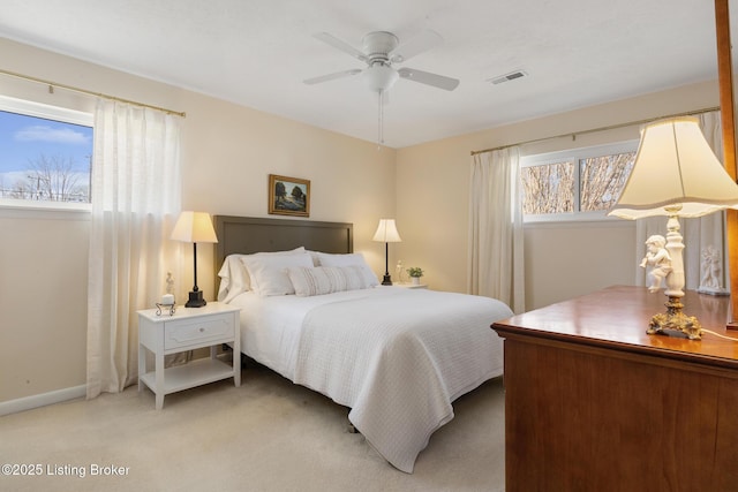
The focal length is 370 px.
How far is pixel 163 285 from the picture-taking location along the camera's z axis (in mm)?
3068

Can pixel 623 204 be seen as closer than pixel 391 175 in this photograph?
Yes

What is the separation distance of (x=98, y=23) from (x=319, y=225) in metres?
2.53

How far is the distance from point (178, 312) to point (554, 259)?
3.56m

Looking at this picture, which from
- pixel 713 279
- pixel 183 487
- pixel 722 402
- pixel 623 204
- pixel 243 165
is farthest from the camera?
pixel 243 165

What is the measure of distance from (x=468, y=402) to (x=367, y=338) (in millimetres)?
1064

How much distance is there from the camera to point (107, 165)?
2768 mm

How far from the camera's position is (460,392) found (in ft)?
7.39

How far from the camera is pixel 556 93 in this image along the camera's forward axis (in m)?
3.32

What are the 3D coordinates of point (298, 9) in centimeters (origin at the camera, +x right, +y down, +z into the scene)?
(-41, -137, 211)

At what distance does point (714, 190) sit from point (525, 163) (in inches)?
134

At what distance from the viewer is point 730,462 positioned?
31.4 inches

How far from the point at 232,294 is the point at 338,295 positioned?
969 mm

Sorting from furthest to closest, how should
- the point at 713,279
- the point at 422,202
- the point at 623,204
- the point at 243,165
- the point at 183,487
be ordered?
the point at 422,202, the point at 243,165, the point at 713,279, the point at 183,487, the point at 623,204

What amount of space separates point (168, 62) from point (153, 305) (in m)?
1.92

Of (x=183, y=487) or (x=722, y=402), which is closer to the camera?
(x=722, y=402)

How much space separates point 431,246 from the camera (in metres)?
4.86

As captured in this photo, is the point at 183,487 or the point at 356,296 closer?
the point at 183,487

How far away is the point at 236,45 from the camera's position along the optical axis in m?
2.50

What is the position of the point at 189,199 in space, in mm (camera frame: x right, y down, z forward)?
(-1599, -411, 3258)

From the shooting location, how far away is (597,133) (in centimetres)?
354

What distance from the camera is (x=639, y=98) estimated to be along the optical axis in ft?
10.8

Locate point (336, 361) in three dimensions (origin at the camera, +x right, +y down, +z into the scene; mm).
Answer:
(-201, 707, 2238)
